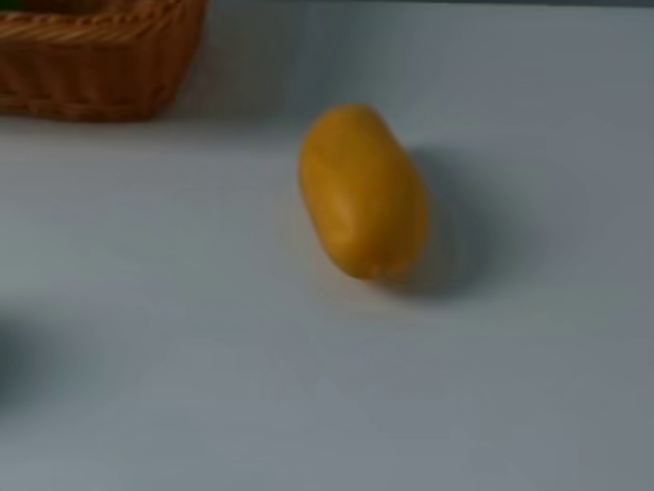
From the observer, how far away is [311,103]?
23.08 inches

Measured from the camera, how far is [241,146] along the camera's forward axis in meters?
0.564

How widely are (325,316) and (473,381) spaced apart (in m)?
0.082

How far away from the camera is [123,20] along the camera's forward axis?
1.679 ft

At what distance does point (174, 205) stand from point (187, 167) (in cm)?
3.1

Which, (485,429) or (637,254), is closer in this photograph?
(485,429)

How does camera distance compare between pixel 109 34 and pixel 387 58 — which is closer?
pixel 109 34

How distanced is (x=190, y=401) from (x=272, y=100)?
0.221 metres

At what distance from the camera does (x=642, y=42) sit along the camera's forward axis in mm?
609

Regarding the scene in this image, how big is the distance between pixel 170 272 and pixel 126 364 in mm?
60

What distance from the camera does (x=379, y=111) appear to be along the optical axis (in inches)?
22.77

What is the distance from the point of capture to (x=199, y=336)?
0.471m

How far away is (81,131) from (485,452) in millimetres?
315

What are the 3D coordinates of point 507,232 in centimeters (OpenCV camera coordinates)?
(9.7, -0.7, 50.7)

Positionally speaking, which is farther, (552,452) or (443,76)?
(443,76)

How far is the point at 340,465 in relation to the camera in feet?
1.373

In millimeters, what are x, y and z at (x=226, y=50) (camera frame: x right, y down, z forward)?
(-66, -127, 624)

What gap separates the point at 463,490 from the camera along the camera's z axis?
406 mm

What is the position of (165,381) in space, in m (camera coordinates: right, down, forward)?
(-0.077, 0.065, 0.454)

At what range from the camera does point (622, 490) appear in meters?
0.404

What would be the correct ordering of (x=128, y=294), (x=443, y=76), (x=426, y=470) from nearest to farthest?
1. (x=426, y=470)
2. (x=128, y=294)
3. (x=443, y=76)

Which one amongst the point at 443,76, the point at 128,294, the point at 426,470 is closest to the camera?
the point at 426,470

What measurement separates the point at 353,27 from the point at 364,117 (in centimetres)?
16.1
